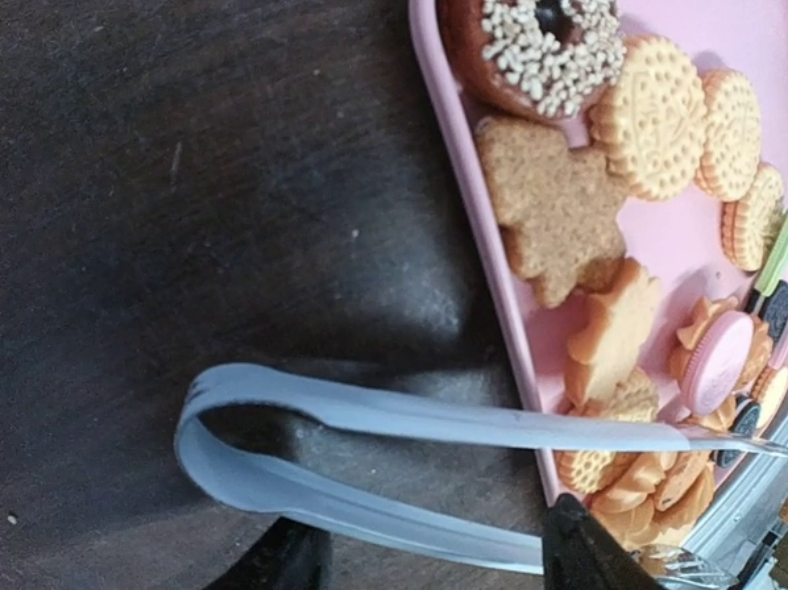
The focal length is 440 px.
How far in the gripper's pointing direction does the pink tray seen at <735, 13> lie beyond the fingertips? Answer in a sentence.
The approach-axis offset between the TCP and the pink tray is 3.9 in.
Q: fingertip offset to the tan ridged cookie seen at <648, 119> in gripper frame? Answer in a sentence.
Relative to the gripper's fingertips, the tan ridged cookie seen at <648, 119> is positioned 2.2 in to the right, 3.3 in up and 1.9 in forward.
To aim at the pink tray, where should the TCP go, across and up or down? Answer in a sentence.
Getting the TCP in line with the pink tray takes 4.7 in to the right and 5.3 in up.
